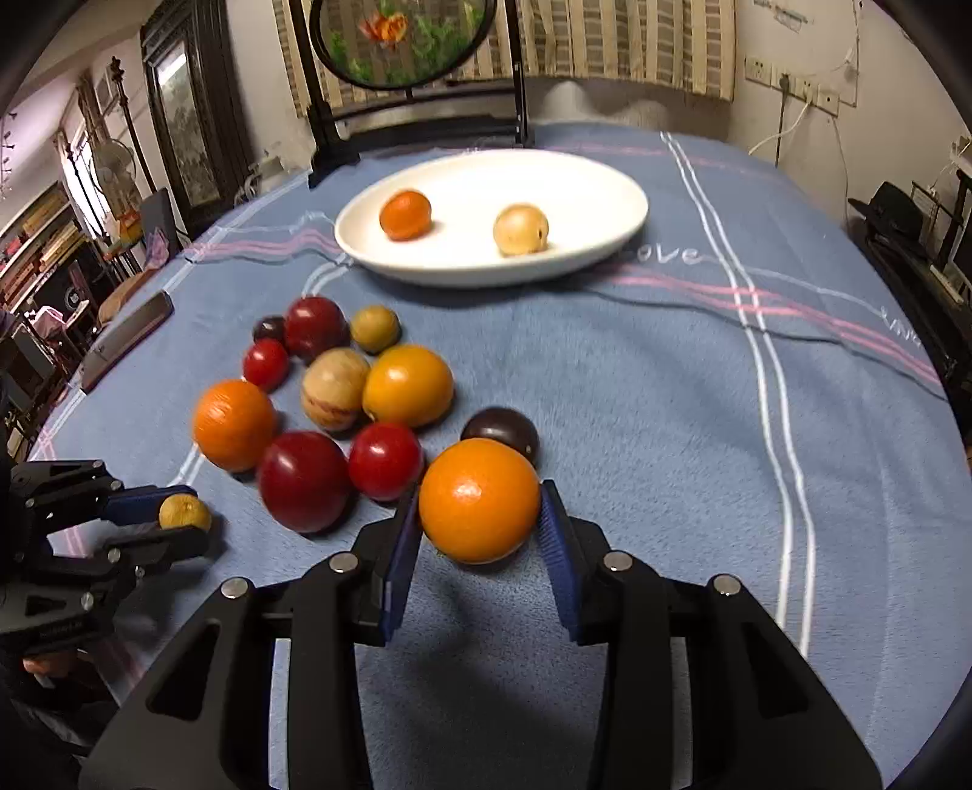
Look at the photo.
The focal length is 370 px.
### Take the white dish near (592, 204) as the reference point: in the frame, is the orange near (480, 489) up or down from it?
down

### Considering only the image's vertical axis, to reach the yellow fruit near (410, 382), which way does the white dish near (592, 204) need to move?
down

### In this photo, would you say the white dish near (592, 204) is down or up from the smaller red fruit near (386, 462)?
up

